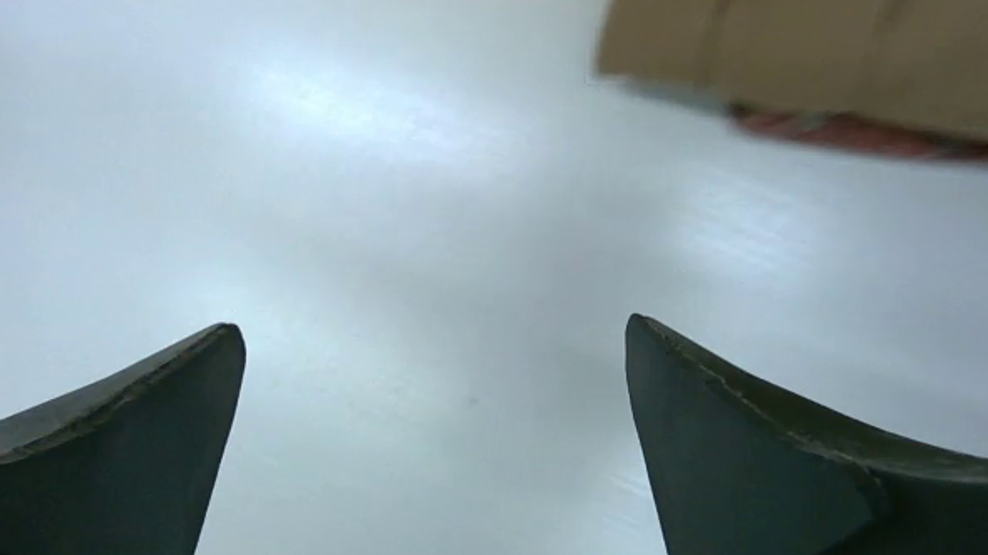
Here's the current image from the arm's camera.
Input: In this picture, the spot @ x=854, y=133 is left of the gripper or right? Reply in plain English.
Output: Right, judging by the image.
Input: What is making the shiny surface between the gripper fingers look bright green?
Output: It isn't green; it's whitish.
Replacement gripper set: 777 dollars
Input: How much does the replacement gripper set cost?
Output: 777 dollars
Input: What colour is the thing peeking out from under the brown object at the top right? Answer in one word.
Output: Red
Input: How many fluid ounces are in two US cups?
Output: 16 fluid ounces
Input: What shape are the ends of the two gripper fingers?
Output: Tapered with rounded tips
